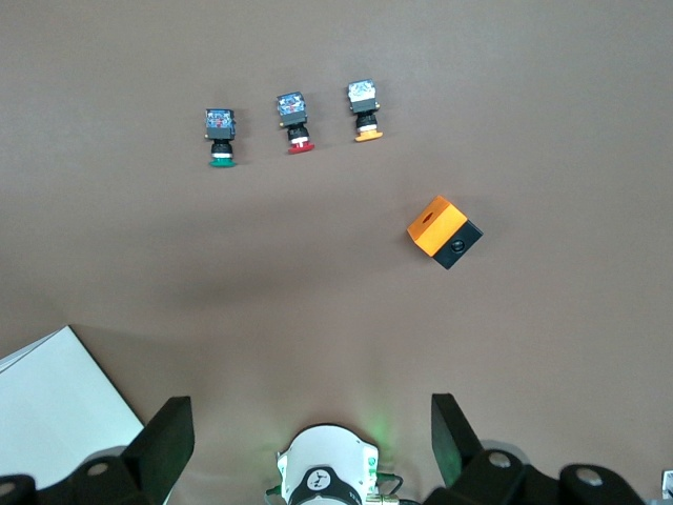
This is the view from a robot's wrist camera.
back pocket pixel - back pocket not found
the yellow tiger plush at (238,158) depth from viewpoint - not in this picture
the button at (222,135) depth - 56.3 cm
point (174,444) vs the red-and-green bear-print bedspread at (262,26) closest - no red-and-green bear-print bedspread in this image
